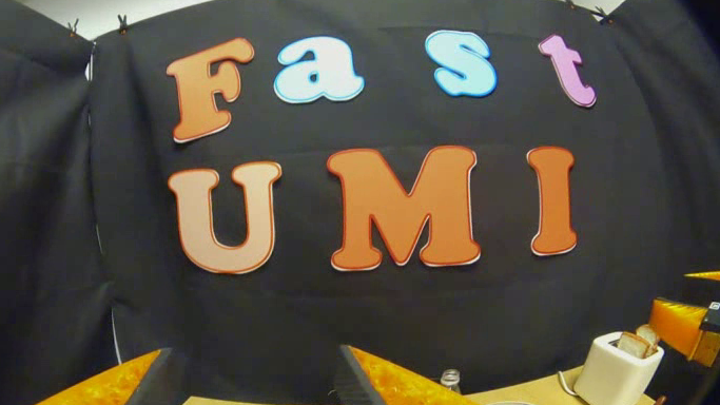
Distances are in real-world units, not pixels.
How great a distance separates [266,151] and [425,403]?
833 mm

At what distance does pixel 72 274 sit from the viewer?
2.270 feet

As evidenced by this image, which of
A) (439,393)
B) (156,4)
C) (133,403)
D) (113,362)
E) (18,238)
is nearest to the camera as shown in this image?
(133,403)

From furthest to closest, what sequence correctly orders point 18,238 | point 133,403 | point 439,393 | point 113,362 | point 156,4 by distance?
1. point 156,4
2. point 113,362
3. point 18,238
4. point 439,393
5. point 133,403

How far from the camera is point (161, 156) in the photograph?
2.928 feet

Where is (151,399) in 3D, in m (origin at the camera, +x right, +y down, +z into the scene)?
(-0.069, 0.083, 0.085)

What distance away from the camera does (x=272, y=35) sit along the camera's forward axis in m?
0.895

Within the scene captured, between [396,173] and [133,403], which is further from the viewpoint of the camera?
[396,173]

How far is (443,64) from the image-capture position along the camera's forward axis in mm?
834

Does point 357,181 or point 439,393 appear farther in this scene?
point 357,181

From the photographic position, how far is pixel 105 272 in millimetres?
847

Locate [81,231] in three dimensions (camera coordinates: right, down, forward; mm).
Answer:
(-838, 96, 766)

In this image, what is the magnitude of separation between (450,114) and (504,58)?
29.0cm

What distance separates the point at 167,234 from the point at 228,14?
2.866 feet

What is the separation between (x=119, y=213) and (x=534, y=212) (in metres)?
1.209

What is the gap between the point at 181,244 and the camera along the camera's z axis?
2.811 ft

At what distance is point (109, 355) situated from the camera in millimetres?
769

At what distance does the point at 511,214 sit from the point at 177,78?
107.7cm

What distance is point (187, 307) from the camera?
834mm

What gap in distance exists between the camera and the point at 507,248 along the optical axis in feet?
2.517

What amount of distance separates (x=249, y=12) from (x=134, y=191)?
788 millimetres

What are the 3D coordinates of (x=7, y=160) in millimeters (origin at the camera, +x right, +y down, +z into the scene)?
(-863, -144, 492)
